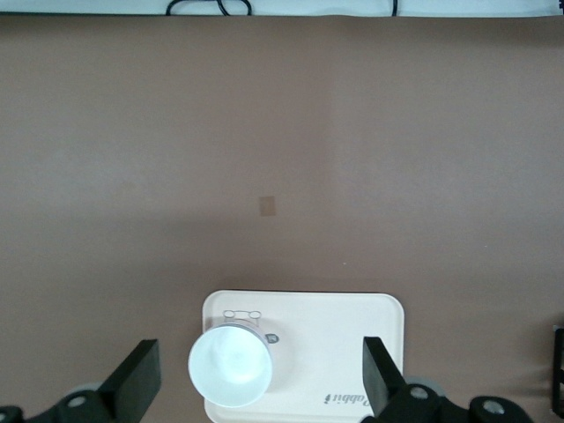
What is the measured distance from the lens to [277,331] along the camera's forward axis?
53.2 centimetres

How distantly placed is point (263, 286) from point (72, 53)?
0.469m

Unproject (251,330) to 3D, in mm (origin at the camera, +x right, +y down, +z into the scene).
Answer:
(-48, 165, 490)

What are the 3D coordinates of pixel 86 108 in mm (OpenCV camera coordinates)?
(-311, -167, 532)

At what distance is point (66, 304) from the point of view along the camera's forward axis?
556 millimetres

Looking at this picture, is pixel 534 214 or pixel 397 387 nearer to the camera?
pixel 397 387

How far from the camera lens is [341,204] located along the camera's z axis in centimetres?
51.3

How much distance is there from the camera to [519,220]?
49.6 cm

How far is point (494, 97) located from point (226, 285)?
0.485m

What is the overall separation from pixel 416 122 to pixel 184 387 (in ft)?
1.802

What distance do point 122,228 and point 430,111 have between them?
50.4cm

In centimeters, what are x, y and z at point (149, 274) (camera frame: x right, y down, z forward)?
(-21.6, 9.4, 54.2)

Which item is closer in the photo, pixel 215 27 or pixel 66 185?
pixel 215 27

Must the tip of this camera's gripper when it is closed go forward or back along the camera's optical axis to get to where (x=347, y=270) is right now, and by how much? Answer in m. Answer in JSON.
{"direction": "forward", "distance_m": 0.355}

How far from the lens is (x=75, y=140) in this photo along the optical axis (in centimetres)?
53.7

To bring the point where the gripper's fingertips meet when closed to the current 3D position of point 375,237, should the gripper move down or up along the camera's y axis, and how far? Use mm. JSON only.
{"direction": "up", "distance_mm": 29}

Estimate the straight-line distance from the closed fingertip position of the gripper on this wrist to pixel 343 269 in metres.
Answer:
0.369

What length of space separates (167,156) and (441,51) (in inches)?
17.06

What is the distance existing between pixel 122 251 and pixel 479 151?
0.567m

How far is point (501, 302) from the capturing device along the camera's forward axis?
0.506 m

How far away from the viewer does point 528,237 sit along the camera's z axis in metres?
0.497

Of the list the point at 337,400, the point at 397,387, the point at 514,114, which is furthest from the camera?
the point at 337,400

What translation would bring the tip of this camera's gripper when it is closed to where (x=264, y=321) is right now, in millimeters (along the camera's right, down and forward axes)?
(-21, 103, 368)

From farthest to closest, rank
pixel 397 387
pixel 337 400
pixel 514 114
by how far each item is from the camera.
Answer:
pixel 337 400 > pixel 514 114 > pixel 397 387

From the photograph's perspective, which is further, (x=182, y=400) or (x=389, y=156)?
(x=182, y=400)

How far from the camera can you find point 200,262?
53.5 cm

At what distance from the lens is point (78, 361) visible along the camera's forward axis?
0.561m
